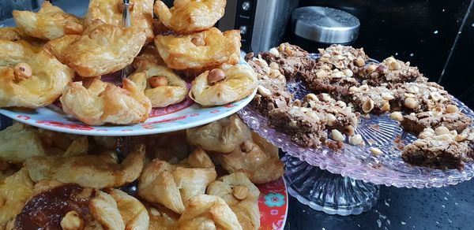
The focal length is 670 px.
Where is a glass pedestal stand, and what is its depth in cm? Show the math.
Location: (328, 189)
Endpoints: (284, 175), (374, 205)
Apparent span = √((374 − 284)² + (205 − 175)²) = 95 px
Actual span ≈ 9.9 cm
Depth = focal length × actual span ÷ apparent span = 670 × 9.9 ÷ 95 = 69.8 cm
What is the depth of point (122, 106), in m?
0.515
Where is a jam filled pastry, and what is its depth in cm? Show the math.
Location: (99, 49)
Endpoints: (54, 55), (144, 42)
Apparent span = √((144 − 54)² + (55 − 42)²) = 91 px
Actual span ≈ 7.4 cm
Depth = focal length × actual span ÷ apparent span = 670 × 7.4 ÷ 91 = 54.5 cm
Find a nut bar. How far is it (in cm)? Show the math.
Location: (390, 72)
Endpoints: (358, 72), (422, 74)
Apparent span = √((422 − 358)² + (74 − 72)²) = 64 px
Actual span ≈ 7.6 cm
Depth = focal length × actual span ÷ apparent span = 670 × 7.6 ÷ 64 = 79.6 cm
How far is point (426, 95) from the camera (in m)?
0.751
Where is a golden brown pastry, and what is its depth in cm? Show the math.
Location: (88, 168)
Endpoints: (28, 168), (141, 168)
Apparent span = 141 − 28 = 113 px
Actual span ≈ 9.7 cm
Depth = focal length × actual span ÷ apparent span = 670 × 9.7 ÷ 113 = 57.5 cm
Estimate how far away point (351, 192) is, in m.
0.707
